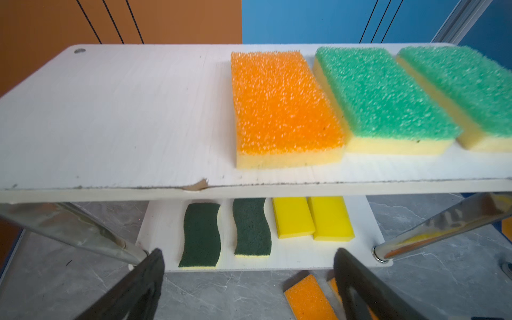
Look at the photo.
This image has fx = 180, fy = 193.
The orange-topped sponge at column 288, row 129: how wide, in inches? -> 2.6 inches
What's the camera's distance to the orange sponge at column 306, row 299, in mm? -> 344 millimeters
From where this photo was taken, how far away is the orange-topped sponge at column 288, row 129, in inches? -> 4.3 inches
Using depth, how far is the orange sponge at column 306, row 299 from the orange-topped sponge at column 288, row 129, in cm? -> 36.8 centimeters
